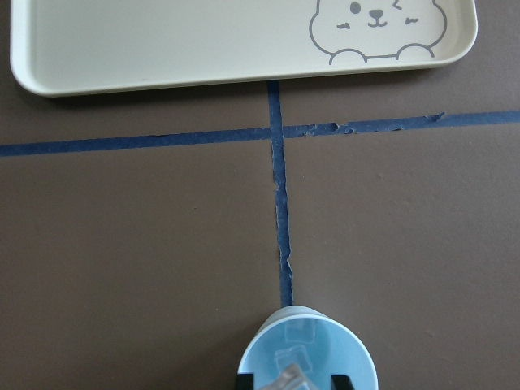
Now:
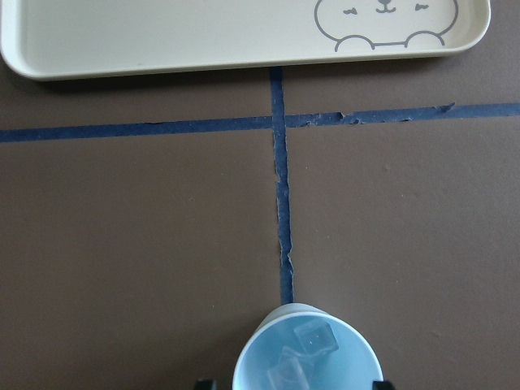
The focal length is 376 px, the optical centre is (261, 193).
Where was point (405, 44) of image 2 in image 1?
[396, 56]
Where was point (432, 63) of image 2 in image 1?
[423, 75]
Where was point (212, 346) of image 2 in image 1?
[216, 348]
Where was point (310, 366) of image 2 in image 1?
[309, 366]
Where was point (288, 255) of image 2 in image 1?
[287, 260]
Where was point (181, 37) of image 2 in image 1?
[183, 53]
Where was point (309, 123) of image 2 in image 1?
[305, 134]
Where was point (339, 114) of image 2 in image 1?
[334, 124]
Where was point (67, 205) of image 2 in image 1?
[76, 214]
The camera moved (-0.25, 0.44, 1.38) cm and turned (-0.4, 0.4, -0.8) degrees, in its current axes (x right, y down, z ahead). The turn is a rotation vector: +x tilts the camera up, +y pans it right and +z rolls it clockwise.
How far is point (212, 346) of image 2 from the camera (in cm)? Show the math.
Same point in image 1: (216, 348)
Lens distortion: small
Corrected for the turn = (216, 348) rotated by (0.4, -0.4, 0.8) degrees = (211, 344)
Shift in y = 344 - 346 = -2 px, too small to triangulate
Depth ≈ 27.4 cm
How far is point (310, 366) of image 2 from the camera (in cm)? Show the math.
Same point in image 1: (309, 366)
Lens distortion: small
Corrected for the turn = (309, 366) rotated by (0.4, -0.4, 0.8) degrees = (304, 363)
Shift in x = 304 - 310 = -6 px, too small to triangulate
Depth ≈ 26.6 cm
